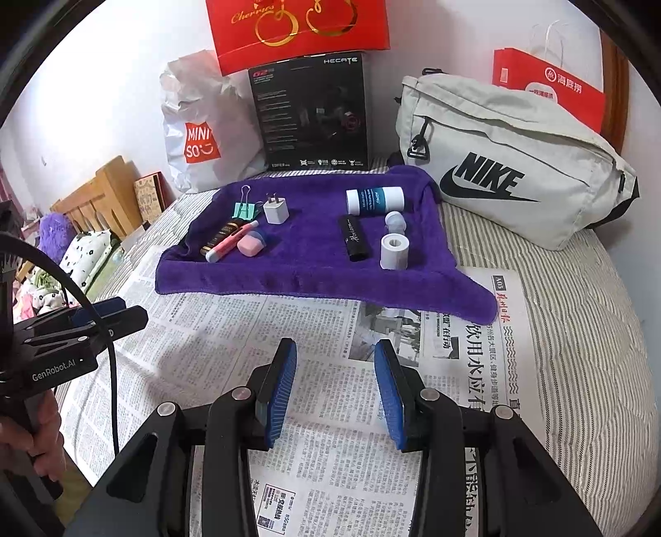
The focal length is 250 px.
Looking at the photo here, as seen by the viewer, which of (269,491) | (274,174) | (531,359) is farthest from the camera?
(274,174)

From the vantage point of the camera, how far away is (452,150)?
29.0 cm

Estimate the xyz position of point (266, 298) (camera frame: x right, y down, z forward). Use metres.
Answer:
(-0.075, 0.018, 0.265)

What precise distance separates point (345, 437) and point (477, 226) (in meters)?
0.312

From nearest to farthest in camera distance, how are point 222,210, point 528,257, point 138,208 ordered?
1. point 528,257
2. point 222,210
3. point 138,208

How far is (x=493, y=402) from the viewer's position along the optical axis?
16.0 cm

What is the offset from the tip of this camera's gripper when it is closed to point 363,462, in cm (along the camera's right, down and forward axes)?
(1.8, 9.1, 1.7)

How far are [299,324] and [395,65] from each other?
481 mm

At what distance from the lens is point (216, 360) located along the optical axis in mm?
216

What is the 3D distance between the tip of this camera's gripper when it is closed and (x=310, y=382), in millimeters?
85

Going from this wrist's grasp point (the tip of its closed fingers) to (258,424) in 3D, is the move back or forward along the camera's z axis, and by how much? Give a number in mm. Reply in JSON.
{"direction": "back", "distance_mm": 62}

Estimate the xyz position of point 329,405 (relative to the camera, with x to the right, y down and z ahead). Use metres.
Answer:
(-0.005, 0.096, 0.182)

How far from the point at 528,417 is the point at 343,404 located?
0.522ft

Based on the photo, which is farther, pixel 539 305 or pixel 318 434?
pixel 539 305

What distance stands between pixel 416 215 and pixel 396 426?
30.1 centimetres

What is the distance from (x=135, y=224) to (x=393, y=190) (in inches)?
37.20

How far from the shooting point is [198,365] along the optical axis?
212 mm

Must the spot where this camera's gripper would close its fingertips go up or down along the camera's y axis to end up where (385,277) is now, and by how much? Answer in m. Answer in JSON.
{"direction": "up", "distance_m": 0.040}

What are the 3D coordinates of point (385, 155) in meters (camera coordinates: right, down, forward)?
(0.108, -0.273, 0.497)

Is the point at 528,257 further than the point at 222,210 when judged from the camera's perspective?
No

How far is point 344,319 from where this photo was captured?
0.781 feet

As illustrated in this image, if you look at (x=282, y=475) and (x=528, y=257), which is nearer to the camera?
(x=282, y=475)

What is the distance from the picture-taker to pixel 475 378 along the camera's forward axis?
179 mm

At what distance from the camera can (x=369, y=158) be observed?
455 mm

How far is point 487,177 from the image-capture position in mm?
275

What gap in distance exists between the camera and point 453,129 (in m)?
0.279

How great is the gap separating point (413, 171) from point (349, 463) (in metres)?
0.366
